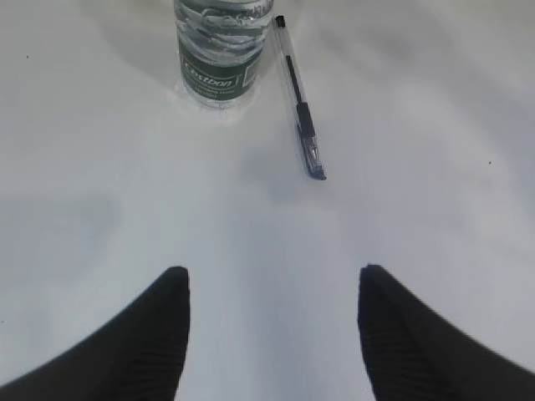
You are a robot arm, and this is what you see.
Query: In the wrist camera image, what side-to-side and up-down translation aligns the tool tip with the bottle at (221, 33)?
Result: Left by 3.0 cm, up by 7.0 cm.
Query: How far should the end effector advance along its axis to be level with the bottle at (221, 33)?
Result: 15.6 cm.
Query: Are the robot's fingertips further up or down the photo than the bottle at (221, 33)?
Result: Down.
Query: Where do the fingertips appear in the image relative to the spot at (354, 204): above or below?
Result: Below.
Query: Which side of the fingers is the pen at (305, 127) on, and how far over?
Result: Right by 2.8 cm.
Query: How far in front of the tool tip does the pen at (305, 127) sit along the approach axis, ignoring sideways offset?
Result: 24.0 cm.
